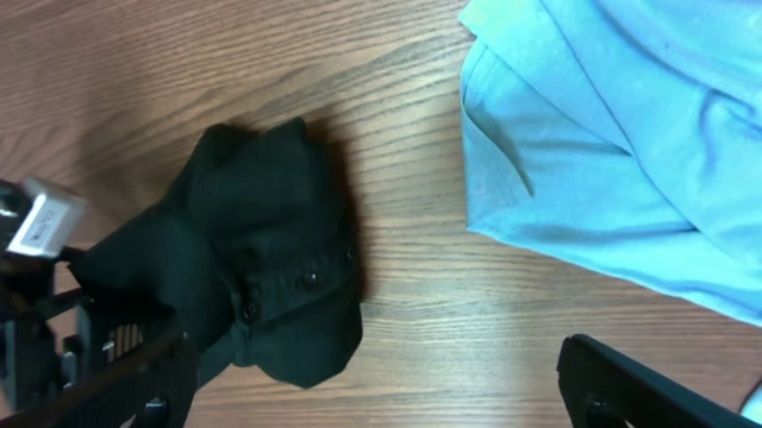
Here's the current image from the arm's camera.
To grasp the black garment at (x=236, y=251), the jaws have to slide left.
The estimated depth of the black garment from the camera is 27 cm.
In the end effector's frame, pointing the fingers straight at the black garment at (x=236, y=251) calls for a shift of 10 cm to the left and 7 cm down.
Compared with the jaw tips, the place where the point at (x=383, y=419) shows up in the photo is lower.
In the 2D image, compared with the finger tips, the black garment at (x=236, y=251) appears higher.
